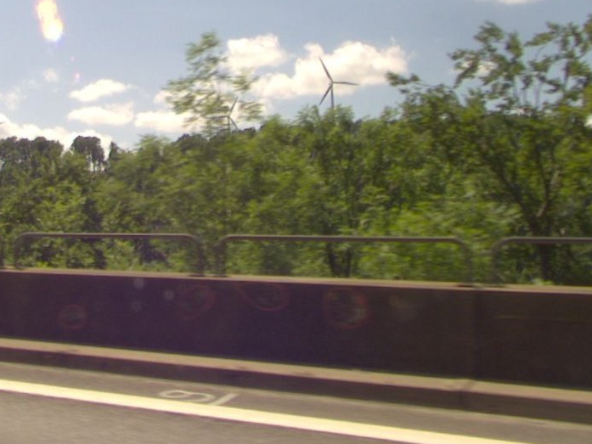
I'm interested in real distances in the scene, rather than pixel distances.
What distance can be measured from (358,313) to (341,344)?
1.00 ft

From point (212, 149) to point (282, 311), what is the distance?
555 centimetres

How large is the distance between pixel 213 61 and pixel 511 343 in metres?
7.80

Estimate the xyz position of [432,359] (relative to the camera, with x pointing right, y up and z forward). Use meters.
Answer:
(1.09, -1.10, 7.39)

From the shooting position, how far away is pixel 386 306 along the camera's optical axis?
7.56 m

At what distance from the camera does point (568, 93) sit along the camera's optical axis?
56.0 ft

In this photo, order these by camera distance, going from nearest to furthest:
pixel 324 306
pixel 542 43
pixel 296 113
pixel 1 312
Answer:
pixel 324 306 → pixel 1 312 → pixel 542 43 → pixel 296 113

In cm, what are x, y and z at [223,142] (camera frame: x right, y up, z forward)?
(-116, 121, 1321)

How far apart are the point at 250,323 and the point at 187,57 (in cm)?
701

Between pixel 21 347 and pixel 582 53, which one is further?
pixel 582 53

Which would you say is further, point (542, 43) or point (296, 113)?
point (296, 113)

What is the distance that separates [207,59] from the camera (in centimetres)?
1366

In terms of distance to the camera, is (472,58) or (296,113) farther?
(296,113)

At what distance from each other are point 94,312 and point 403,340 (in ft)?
10.2

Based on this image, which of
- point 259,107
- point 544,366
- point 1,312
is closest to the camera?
point 544,366

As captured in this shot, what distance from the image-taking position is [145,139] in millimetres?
12960

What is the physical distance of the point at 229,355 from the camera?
7953 millimetres

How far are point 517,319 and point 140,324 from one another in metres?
3.43

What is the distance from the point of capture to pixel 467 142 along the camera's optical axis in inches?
721

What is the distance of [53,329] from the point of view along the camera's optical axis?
859 centimetres

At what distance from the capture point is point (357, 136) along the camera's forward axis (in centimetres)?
2247

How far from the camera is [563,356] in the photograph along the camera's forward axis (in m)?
7.08

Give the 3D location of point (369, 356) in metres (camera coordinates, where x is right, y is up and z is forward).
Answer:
(0.59, -1.11, 7.54)
